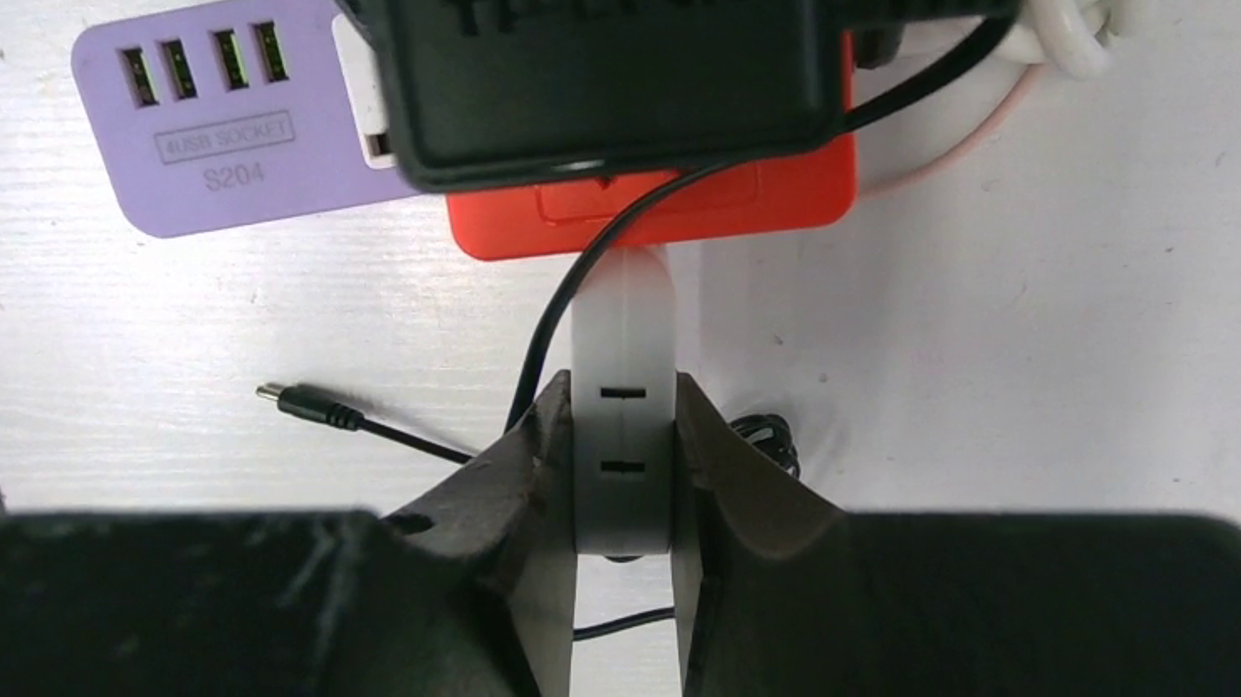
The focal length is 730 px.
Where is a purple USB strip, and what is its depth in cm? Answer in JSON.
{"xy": [209, 79], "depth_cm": 15.7}
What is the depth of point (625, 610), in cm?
22.6
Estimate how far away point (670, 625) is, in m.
0.226
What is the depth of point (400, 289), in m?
0.208
